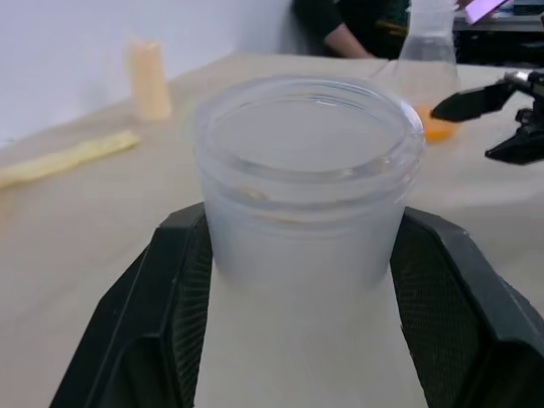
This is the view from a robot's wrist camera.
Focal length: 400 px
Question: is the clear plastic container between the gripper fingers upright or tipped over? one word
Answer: Upright

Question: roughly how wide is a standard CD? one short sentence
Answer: A standard CD is 12 cm across.

Question: Let me check the distance from point (x=421, y=5) to the spot at (x=306, y=184). (Unit: cm) Roughly is fine. Leave out the unit.
Answer: 45

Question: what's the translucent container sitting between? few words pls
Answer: the two black gripper fingers

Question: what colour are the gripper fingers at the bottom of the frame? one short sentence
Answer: The gripper fingers are black.

Question: In this picture, how far from the camera is point (x=253, y=279), in cm? Roughly is fine. Leave out the unit.
Answer: 9

Question: For point (x=334, y=89) and point (x=244, y=228), whose distance to the camera is larger?
Answer: point (x=334, y=89)

